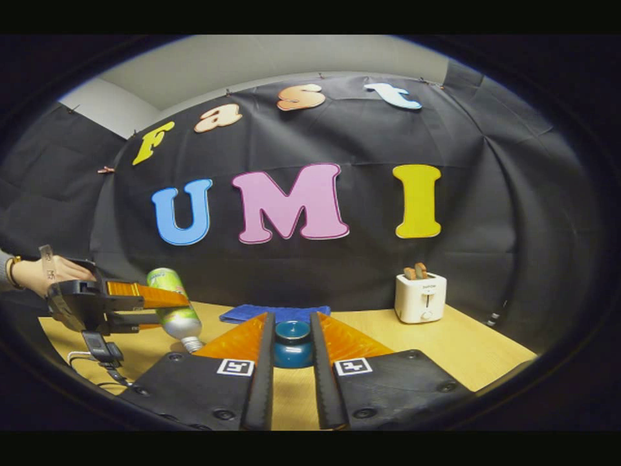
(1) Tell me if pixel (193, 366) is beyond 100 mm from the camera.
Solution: no
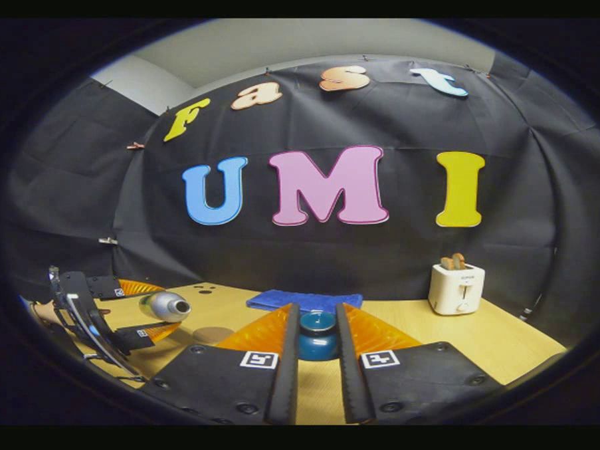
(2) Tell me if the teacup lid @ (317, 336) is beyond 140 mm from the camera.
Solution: no
